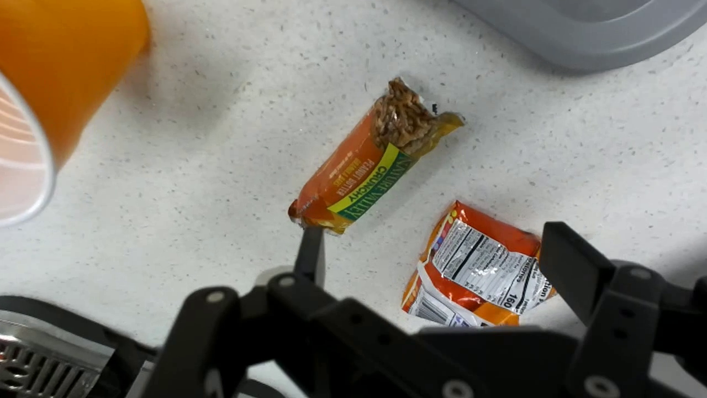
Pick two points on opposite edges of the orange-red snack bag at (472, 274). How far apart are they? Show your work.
Actual size: about 8.7 cm
Edges: (424, 253), (538, 303)
Size in pixels = sqrt((538 - 424)^2 + (303 - 253)^2) = 124 px
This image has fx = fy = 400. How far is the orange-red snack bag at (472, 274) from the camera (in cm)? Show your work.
Distance from the camera = focal length * actual size / size in pixels = 400 * 8.7 / 124 = 28.1 cm
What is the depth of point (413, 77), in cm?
23.6
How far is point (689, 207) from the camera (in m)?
0.293
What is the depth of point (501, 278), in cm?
28.8
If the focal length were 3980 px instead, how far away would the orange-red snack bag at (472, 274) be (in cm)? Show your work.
Distance from the camera = focal length * actual size / size in pixels = 3980 * 8.7 / 124 = 279.2 cm
